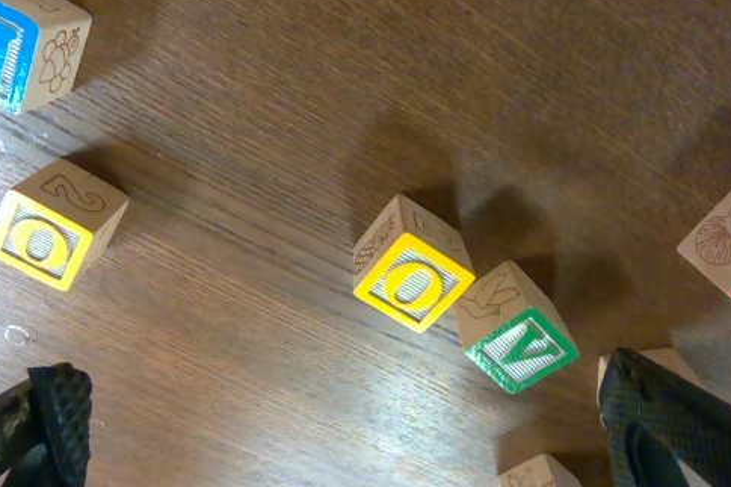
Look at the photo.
If the yellow cube located at (62, 209) were knocked straight sideways toward the farther of the photo's left and right edges, which edge would it head for, left or right?
Answer: Right
To centre the yellow cube located at (62, 209) in a zoomed-in view, which direction should the view window pan, right or left?
Answer: Left
